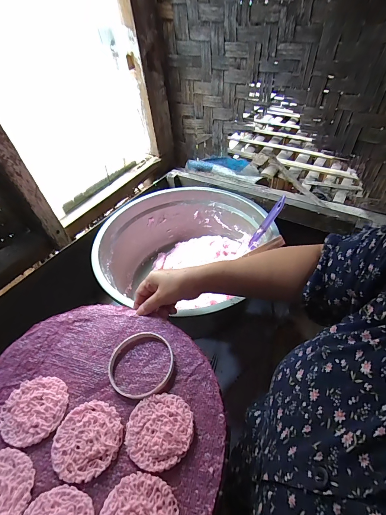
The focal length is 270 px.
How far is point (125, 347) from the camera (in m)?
0.367
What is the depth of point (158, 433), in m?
0.315
